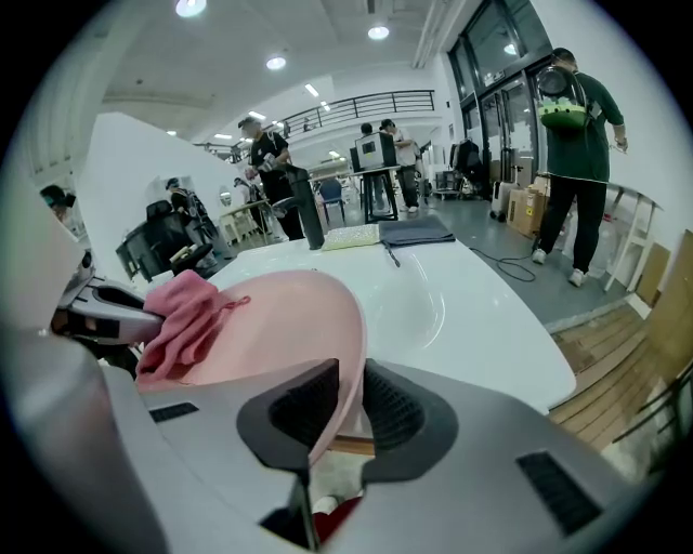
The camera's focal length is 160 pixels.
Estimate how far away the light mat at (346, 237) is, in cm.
36.7
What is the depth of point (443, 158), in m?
3.481
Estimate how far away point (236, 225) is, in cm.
313.6
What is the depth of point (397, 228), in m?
0.352
